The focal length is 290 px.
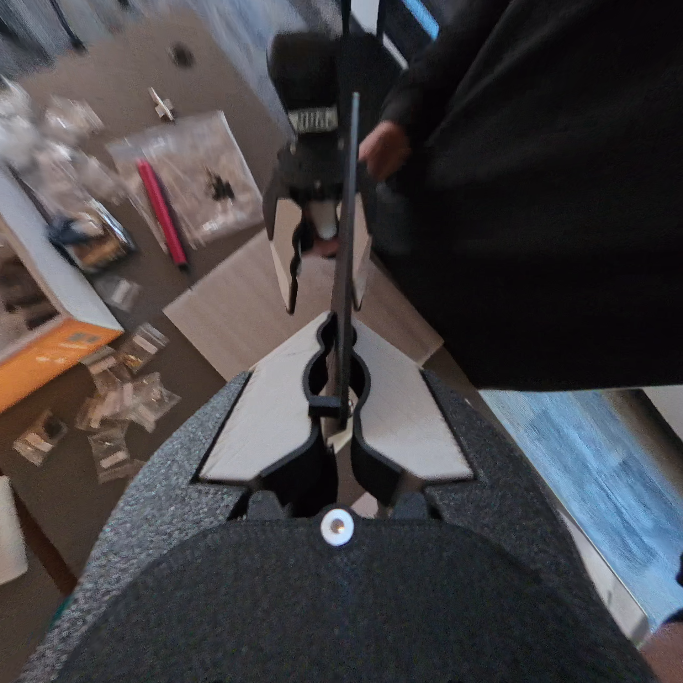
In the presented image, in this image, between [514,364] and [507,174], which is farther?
[514,364]

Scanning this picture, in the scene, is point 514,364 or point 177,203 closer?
point 514,364

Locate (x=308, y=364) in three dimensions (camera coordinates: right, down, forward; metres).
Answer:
(-0.011, 0.008, 0.097)

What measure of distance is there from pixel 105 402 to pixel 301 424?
1.429 feet

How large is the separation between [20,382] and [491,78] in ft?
1.981

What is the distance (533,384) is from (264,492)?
40.2 cm

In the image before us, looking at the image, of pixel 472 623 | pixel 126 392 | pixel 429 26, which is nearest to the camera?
pixel 472 623

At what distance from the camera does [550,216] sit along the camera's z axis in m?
0.250

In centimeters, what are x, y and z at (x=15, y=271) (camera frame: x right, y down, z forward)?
(-40.7, -8.8, 35.7)

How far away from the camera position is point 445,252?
1.141 feet

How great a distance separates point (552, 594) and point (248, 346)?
1.339 feet

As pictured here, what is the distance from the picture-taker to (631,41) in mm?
187

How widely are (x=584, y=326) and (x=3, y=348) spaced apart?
0.629m

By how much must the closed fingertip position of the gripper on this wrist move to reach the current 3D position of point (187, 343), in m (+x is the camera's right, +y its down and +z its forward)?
(-0.219, 0.017, 0.255)

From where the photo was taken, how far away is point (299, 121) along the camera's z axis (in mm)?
237

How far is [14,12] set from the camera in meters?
1.466

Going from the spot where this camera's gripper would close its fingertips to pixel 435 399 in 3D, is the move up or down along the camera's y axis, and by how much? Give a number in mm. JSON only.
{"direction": "down", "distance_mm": 31}

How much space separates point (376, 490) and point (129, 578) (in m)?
0.052

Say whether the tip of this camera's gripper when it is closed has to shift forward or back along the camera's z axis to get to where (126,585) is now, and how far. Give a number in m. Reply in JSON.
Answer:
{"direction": "back", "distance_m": 0.106}

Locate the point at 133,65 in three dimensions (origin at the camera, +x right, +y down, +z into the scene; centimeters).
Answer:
(-32.2, -42.7, 44.3)

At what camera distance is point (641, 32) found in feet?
0.597

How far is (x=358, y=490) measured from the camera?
41.1cm

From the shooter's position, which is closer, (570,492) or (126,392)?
(126,392)

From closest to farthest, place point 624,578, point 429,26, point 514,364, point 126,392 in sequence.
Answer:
1. point 514,364
2. point 126,392
3. point 429,26
4. point 624,578

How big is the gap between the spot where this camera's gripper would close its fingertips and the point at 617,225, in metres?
0.231

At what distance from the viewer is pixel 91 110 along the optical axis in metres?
0.426

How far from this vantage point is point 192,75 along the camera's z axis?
453 millimetres
